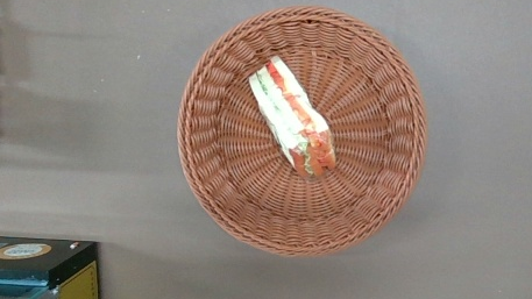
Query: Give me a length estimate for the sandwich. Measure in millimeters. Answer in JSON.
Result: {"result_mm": 146}
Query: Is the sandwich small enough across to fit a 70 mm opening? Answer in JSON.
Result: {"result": true}
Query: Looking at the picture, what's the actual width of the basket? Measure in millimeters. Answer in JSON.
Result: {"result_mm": 294}
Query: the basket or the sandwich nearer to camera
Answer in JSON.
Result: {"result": "sandwich"}
